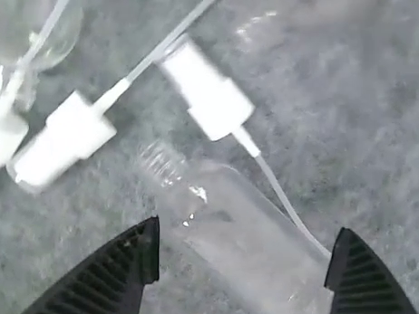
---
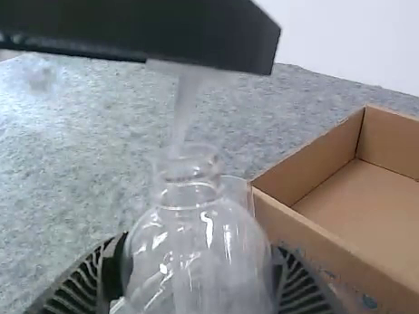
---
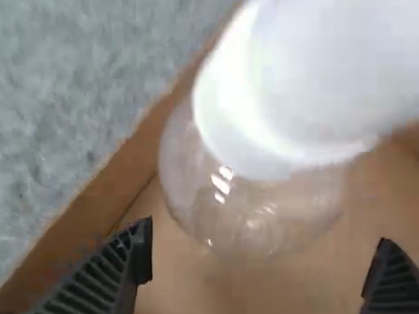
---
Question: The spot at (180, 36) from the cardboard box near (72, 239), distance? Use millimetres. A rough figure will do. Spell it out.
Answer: One hundred twenty-nine millimetres.

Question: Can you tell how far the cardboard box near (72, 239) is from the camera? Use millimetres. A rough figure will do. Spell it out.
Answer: One hundred forty-four millimetres.

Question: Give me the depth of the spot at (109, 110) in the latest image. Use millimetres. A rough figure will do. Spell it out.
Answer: Two hundred four millimetres.

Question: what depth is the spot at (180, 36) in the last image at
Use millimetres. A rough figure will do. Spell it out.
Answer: Two hundred twenty-five millimetres.

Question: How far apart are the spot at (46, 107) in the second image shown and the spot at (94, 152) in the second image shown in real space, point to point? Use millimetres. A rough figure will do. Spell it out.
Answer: One hundred forty-seven millimetres.

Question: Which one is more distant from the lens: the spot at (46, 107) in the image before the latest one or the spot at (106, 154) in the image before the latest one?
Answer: The spot at (46, 107) in the image before the latest one.

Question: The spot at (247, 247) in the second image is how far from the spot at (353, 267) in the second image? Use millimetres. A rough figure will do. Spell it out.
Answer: One hundred thirty-nine millimetres.

